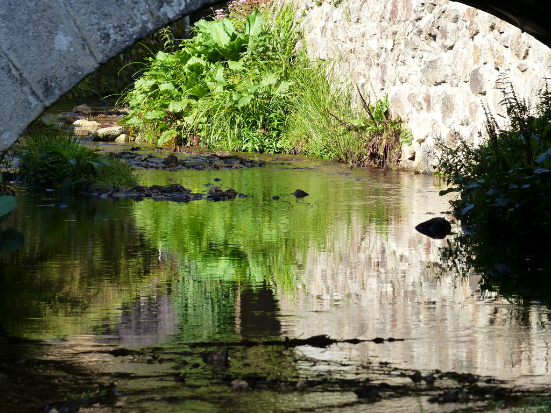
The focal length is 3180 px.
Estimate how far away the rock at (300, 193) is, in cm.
2670.0
